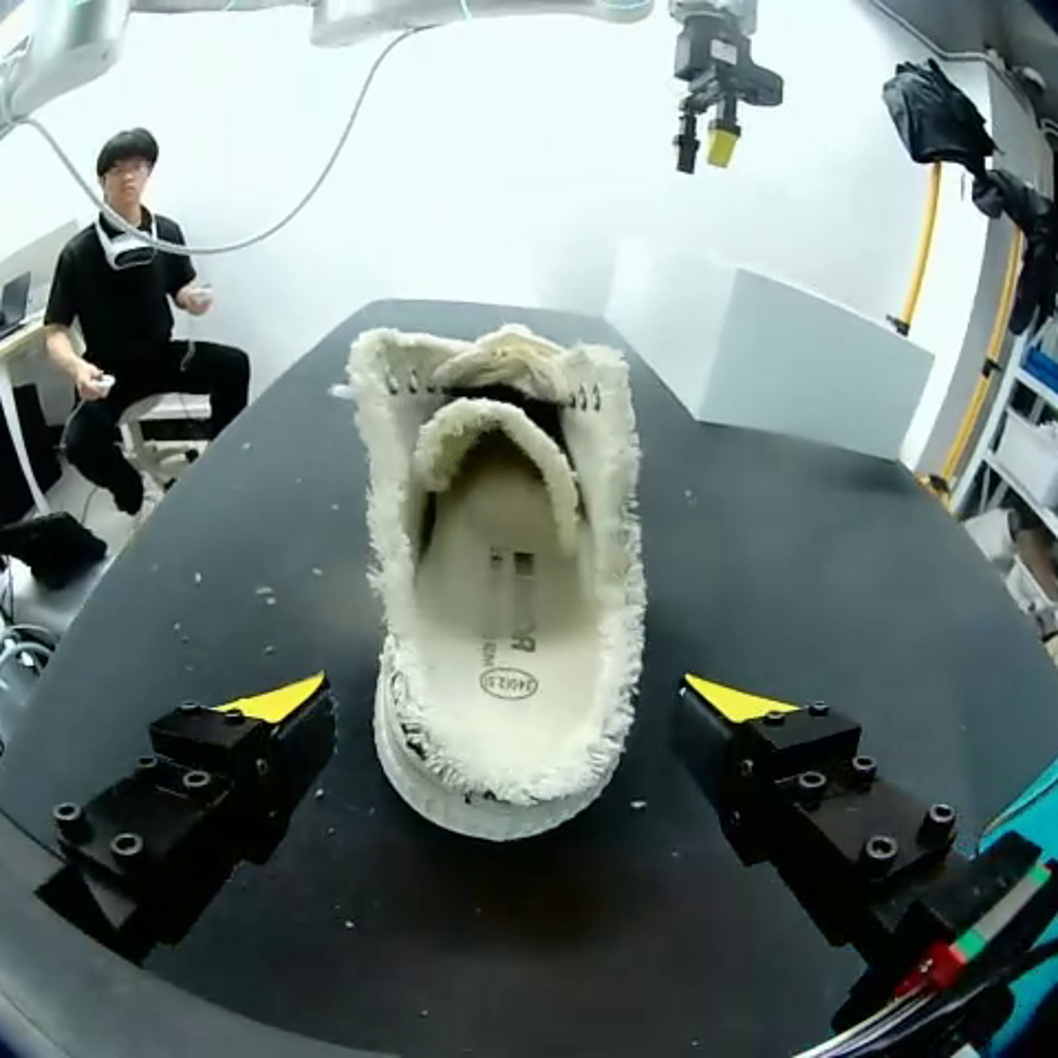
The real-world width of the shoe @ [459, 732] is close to 7.3 cm.
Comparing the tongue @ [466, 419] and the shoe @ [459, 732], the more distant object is the tongue.
